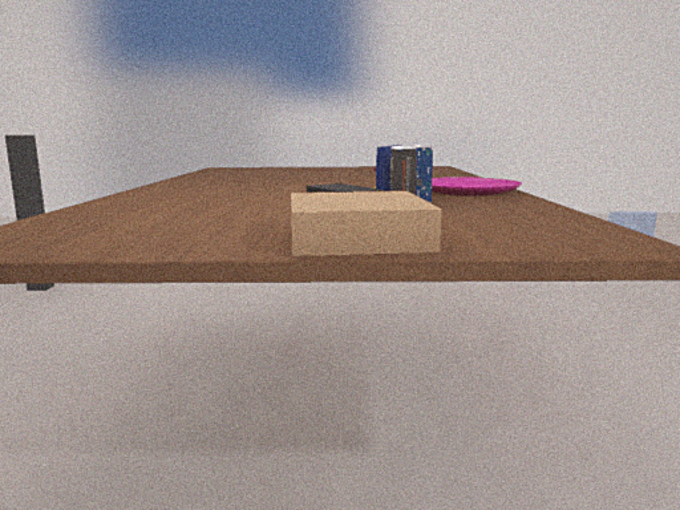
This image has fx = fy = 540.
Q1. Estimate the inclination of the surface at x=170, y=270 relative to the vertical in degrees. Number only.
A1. 1

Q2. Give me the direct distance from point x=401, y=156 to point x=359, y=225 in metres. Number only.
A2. 0.428

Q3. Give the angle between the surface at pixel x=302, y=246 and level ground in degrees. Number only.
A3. 90

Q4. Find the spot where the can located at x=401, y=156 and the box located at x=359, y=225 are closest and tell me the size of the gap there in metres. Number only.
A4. 0.177

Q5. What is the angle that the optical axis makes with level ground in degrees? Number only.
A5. 13

